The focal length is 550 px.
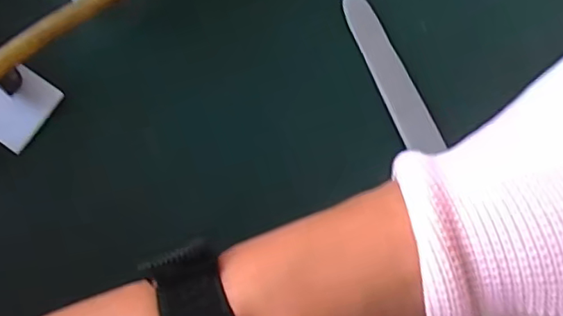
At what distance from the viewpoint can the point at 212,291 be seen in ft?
0.522

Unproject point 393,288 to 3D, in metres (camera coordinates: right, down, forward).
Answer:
(0.029, 0.035, 0.154)

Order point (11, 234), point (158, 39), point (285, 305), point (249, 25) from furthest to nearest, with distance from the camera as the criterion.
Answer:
1. point (249, 25)
2. point (158, 39)
3. point (11, 234)
4. point (285, 305)

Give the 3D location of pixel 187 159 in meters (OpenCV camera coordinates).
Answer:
(-0.049, 0.001, 0.283)

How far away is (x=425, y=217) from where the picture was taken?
0.152 metres

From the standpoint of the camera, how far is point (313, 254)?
6.20 inches

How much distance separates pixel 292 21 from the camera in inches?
12.04

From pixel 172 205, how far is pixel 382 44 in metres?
0.124

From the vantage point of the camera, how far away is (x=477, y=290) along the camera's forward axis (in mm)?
153

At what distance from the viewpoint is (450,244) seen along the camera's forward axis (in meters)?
0.150

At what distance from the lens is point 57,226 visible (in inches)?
9.30

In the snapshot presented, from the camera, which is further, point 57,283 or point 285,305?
point 57,283

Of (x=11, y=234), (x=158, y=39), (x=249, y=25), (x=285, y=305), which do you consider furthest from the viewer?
(x=249, y=25)

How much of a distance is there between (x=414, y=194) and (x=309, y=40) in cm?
17.0

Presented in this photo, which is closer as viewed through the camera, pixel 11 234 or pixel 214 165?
pixel 11 234

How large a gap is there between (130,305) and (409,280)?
3.19 inches

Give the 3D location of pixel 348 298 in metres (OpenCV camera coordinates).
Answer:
(0.018, 0.038, 0.154)

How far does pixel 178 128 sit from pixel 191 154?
0.016 m

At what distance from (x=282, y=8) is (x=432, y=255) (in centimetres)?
19.0

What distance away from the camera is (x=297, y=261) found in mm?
157

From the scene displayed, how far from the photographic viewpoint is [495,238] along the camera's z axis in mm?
151

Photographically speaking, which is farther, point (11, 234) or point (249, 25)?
point (249, 25)

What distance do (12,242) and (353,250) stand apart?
14.9cm
